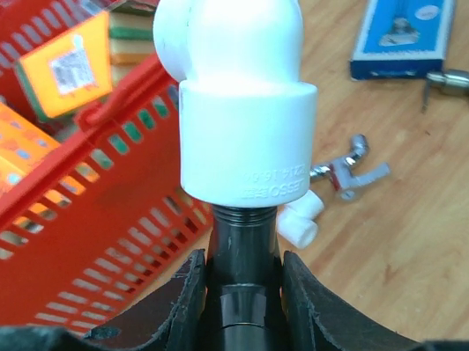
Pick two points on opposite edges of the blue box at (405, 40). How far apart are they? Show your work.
Real size: about 11.3 cm
Edge pixels: (357, 40), (449, 40)
Size in pixels = 449 - 357 = 92 px
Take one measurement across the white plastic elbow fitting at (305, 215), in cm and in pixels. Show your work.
Real size: about 5.8 cm
Edge pixels: (287, 239), (319, 197)
Size in pixels = sqrt((319 - 287)^2 + (239 - 197)^2) = 53 px
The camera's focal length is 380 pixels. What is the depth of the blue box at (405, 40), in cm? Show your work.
Depth = focal length * real size / size in pixels = 380 * 11.3 / 92 = 46.7 cm
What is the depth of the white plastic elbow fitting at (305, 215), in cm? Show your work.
Depth = focal length * real size / size in pixels = 380 * 5.8 / 53 = 41.6 cm
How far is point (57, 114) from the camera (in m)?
0.402
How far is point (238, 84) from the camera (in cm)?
8.5
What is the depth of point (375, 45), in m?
0.503
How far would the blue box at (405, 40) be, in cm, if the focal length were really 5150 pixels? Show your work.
Depth = focal length * real size / size in pixels = 5150 * 11.3 / 92 = 632.6 cm
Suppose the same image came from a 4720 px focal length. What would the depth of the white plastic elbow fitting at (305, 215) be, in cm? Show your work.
Depth = focal length * real size / size in pixels = 4720 * 5.8 / 53 = 516.5 cm
